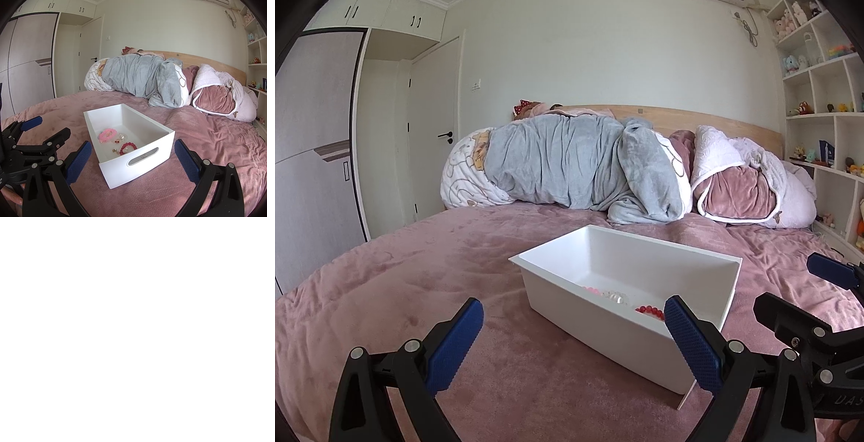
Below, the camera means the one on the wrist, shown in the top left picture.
Tell me the distance from the viewpoint to the bed @ x=208, y=142. Roughly is fine.
35 centimeters
By how much does the camera's distance to the box @ x=160, y=142 exceed its distance to the spot at pixel x=103, y=159? Roughly is fine.
6 centimeters
Between the spot at pixel x=205, y=80 and the spot at pixel x=108, y=131, which is nearer the lens?
the spot at pixel x=108, y=131
Estimate the camera's range to the spot at pixel x=102, y=44. Roughly is fine.
169 centimeters
How far is the spot at pixel x=57, y=81 from me, looking through this camera? Roughly is fine.
189 centimeters
what's the real distance the box @ x=160, y=142 to the bed @ x=208, y=142
Roughly is fine.
32 centimeters
